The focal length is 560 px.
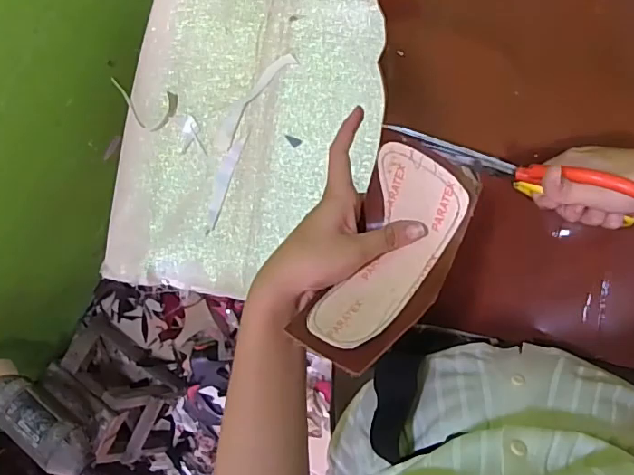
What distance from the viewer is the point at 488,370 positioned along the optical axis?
0.420 m

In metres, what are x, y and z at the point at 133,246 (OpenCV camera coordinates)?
(-0.202, 0.016, 0.593)

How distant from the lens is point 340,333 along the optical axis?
1.215ft

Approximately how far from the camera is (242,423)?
15.77 inches

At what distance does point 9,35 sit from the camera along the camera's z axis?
71.0 centimetres

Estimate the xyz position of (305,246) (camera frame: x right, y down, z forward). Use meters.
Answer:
(-0.008, 0.006, 0.401)

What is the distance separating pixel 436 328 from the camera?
1.686ft

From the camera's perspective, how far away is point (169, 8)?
57.1cm

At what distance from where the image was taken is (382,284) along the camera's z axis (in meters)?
0.399

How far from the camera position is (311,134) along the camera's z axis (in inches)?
21.71

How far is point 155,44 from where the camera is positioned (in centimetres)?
57.7

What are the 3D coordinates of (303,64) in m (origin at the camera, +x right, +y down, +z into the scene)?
(-0.016, -0.175, 0.552)
